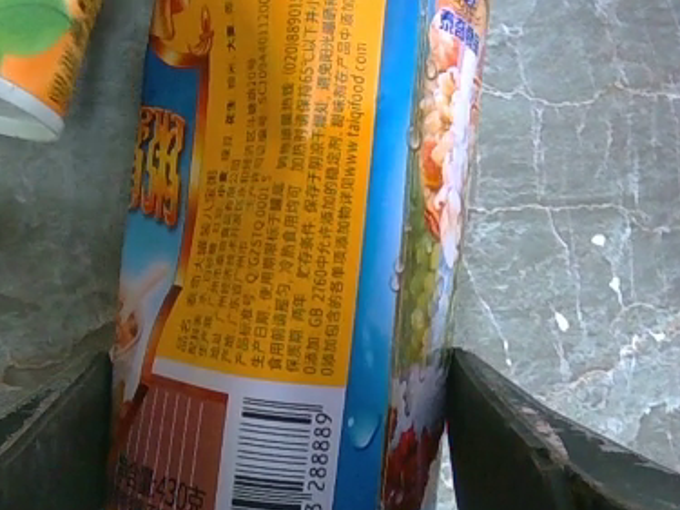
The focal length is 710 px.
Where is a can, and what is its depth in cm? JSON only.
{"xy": [321, 8], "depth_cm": 11.2}
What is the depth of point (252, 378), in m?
0.11
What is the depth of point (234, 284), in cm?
11.1
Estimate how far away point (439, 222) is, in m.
0.12
